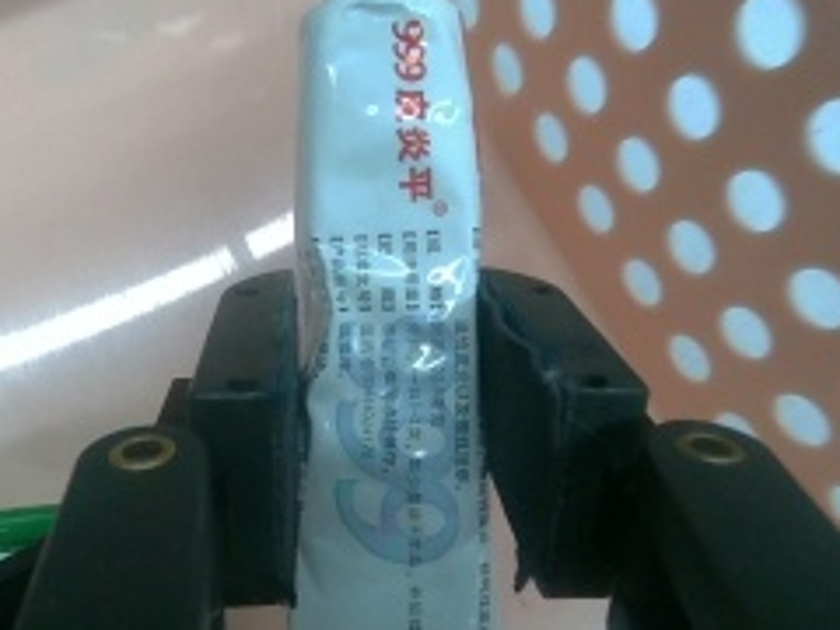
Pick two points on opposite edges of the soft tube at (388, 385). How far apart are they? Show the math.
Actual size: about 2.2 cm
Opposite edges: (307, 383), (478, 388)
Apparent size = sqrt((478 - 307)^2 + (388 - 383)^2) = 171 px
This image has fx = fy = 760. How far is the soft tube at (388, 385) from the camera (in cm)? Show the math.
Distance = focal length * actual size / apparent size = 760 * 2.2 / 171 = 9.8 cm
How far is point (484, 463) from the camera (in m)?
0.101
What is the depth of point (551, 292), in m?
0.104
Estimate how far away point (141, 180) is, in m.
0.147
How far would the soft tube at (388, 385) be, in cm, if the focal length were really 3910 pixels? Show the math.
Distance = focal length * actual size / apparent size = 3910 * 2.2 / 171 = 50.3 cm
